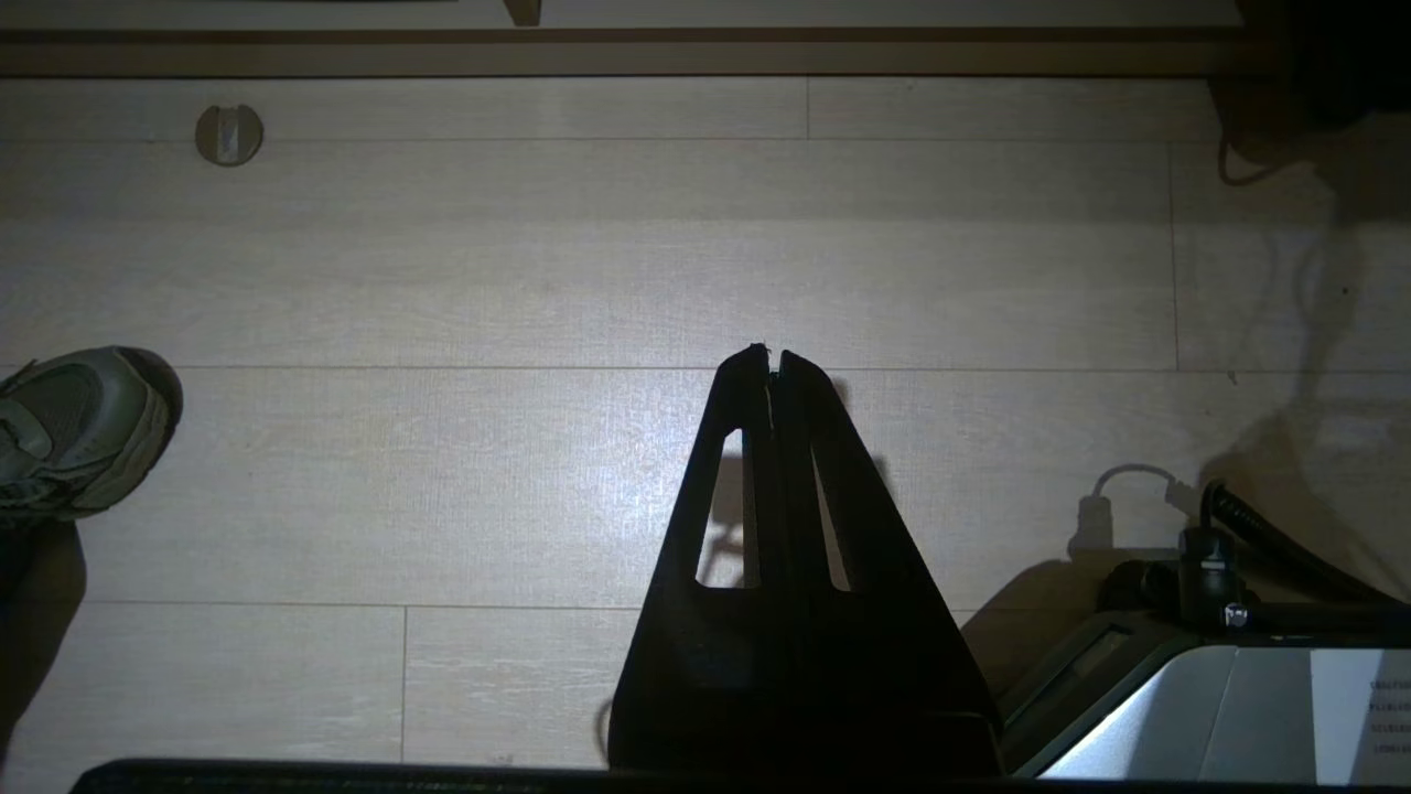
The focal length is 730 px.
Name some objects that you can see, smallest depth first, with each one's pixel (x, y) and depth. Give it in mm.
1. grey shoe: [79, 431], 554 mm
2. round brown disc: [225, 136], 614 mm

